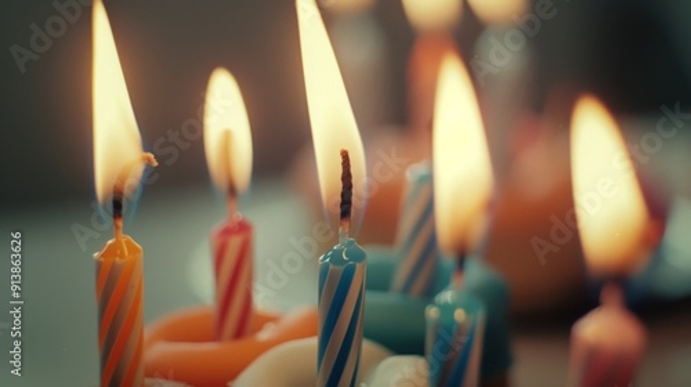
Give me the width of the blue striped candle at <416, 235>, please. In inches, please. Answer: 0.2 in
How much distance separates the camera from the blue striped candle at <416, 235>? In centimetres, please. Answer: 18.1 cm
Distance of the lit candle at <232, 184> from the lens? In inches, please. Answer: 6.8 in
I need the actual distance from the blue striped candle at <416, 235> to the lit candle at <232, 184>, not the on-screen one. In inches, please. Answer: 1.0 in
